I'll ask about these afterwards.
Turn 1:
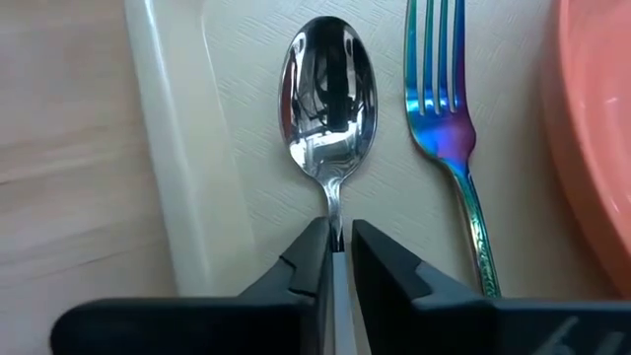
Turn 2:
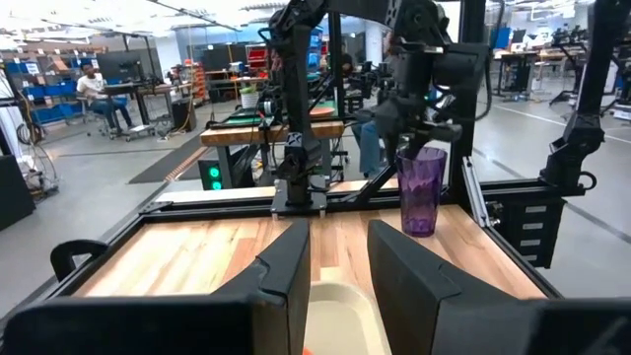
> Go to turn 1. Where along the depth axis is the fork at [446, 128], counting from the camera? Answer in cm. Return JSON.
{"value_cm": 12.5}
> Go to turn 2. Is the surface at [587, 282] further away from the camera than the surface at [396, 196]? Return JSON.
{"value": true}
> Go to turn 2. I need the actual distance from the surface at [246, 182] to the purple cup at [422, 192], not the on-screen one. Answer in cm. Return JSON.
{"value_cm": 184.9}
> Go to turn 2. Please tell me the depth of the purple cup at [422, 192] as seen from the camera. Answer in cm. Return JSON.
{"value_cm": 59.2}
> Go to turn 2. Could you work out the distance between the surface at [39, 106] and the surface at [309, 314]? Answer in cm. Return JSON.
{"value_cm": 594.4}
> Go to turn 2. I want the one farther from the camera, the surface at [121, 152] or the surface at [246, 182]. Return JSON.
{"value": "surface at [121, 152]"}
